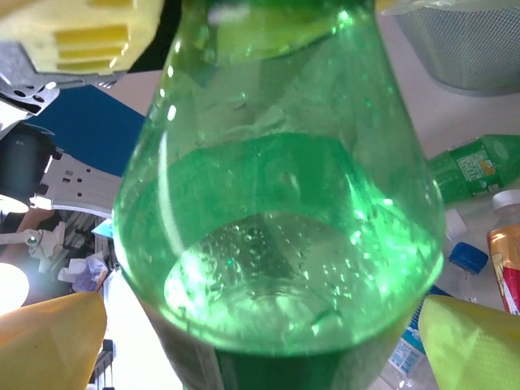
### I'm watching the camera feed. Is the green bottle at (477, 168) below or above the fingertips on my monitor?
In the image, the green bottle at (477, 168) is above the fingertips.

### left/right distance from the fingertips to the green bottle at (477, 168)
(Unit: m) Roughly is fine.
Approximately 0.22 m to the right.

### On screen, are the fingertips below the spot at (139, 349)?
No.

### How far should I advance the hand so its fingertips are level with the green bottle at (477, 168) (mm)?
238 mm more.

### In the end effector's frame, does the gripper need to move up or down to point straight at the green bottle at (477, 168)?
The gripper should go down.

